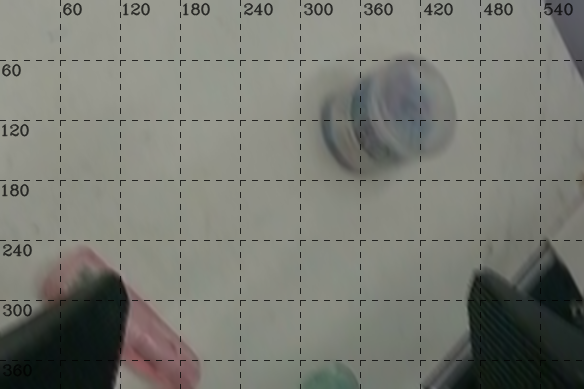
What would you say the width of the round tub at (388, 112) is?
5.6 centimeters
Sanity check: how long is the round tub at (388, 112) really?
8.2 centimeters
